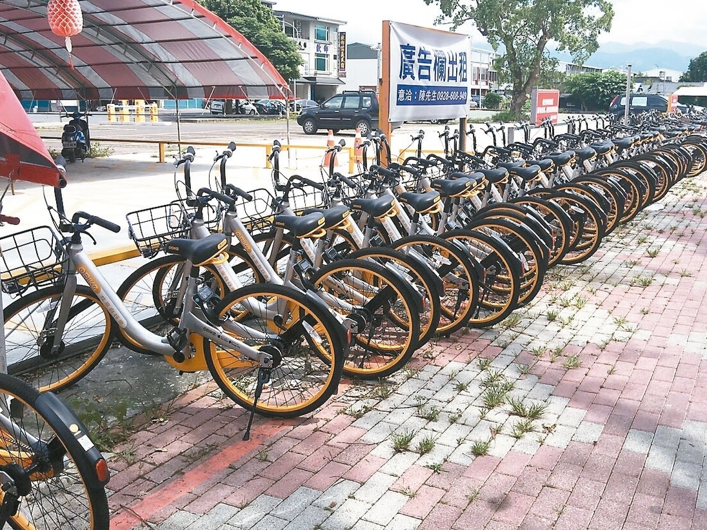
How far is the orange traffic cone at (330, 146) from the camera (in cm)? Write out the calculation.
Opposite edges: (330, 129), (328, 168)
Actual span ≈ 29.4 cm
Span in pixels = √((330 − 328)² + (168 − 129)²) = 39 px
Focal length ≈ 680 px
Distance from the camera = focal length × actual span / span in pixels = 680 × 29.4 / 39 = 512.6 cm
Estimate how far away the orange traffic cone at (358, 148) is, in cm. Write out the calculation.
Opposite edges: (358, 129), (358, 163)
Actual span ≈ 34.5 cm
Span in pixels = 163 − 129 = 34 px
Distance from the camera = focal length × actual span / span in pixels = 680 × 34.5 / 34 = 690.0 cm
